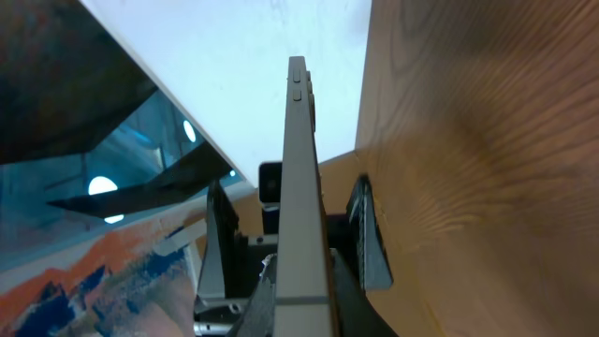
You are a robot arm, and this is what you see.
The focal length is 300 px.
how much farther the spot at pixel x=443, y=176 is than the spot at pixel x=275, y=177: 0.170 meters.
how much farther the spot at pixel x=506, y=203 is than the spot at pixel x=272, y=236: 0.077 meters.
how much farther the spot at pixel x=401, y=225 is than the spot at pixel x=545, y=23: 0.549 meters.
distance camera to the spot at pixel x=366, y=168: 0.919 meters.
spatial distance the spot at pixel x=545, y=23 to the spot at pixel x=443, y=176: 0.267 meters.
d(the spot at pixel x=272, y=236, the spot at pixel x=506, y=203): 0.260 meters.
